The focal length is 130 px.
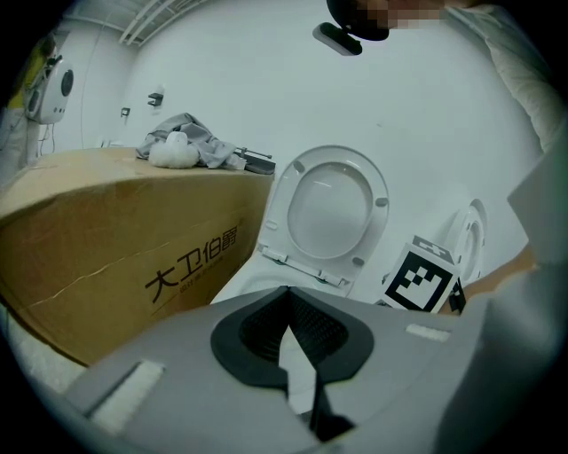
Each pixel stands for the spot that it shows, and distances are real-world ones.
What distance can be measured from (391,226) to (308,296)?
0.678m

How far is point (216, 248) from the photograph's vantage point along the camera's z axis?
390 mm

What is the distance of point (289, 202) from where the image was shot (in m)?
0.393

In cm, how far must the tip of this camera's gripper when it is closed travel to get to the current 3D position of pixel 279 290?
1.8

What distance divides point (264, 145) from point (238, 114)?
24.2 cm

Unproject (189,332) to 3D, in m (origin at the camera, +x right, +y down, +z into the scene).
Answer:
(-0.046, 0.051, 0.045)

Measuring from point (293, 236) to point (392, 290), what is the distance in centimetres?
32.7

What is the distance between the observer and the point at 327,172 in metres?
0.362

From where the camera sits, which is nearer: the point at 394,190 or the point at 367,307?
the point at 367,307

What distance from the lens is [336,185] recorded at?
36.6 centimetres

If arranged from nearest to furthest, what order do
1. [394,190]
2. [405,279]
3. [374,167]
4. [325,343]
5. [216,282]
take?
[325,343]
[405,279]
[374,167]
[216,282]
[394,190]

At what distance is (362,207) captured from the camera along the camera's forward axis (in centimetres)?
35.7

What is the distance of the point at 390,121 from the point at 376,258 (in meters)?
0.663

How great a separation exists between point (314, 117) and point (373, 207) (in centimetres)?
46.4

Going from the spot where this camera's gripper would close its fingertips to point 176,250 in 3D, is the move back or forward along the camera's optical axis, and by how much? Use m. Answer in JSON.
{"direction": "forward", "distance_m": 0.125}

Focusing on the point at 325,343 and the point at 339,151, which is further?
the point at 339,151

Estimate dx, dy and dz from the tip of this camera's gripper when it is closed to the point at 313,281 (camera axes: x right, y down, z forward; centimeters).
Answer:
(8.5, 13.9, 32.0)

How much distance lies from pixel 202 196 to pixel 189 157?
12.5 centimetres

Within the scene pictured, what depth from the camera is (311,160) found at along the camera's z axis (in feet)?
1.170

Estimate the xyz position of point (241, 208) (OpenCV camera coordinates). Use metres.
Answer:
(-0.154, -0.056, 0.451)

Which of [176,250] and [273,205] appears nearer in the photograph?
[176,250]

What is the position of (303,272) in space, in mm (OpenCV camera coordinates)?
(61, 166, 448)

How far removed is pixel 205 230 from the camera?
0.310 metres

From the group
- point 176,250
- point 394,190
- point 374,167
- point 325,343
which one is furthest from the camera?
point 394,190

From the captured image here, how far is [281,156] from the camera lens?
57.7cm

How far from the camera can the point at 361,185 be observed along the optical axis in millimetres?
347

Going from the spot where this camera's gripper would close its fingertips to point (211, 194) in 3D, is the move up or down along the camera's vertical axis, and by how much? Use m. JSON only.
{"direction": "up", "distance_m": 0.122}
